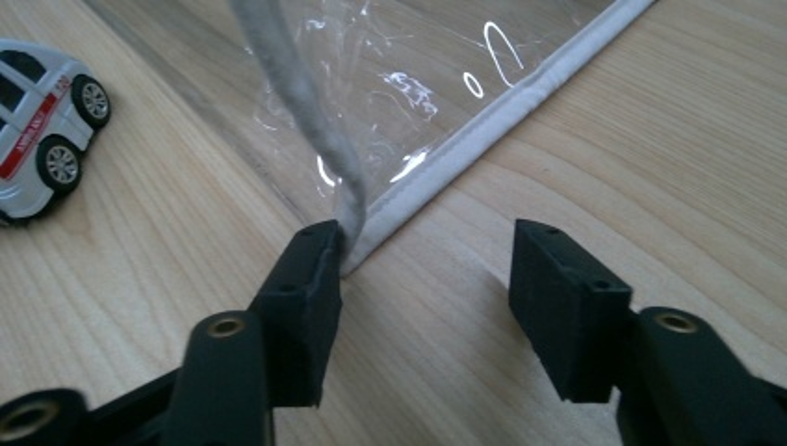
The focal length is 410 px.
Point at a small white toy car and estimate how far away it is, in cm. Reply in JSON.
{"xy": [56, 108], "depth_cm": 12.8}
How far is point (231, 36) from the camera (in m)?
0.17
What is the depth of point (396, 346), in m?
0.10
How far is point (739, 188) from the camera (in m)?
0.13
